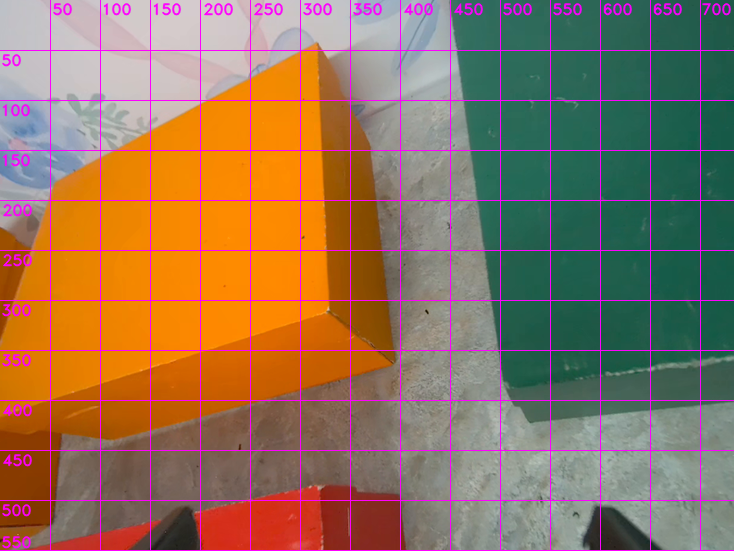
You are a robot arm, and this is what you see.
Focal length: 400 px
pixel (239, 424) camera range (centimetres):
38.4
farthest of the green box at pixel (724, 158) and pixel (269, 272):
pixel (269, 272)
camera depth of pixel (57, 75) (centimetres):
45.9
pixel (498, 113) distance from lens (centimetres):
24.5
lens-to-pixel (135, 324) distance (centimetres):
32.6
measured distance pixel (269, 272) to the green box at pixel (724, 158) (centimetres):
26.7
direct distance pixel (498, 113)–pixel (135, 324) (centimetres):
29.8
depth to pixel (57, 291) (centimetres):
39.4
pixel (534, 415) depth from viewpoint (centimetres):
24.0
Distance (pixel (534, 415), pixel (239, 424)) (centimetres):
27.0
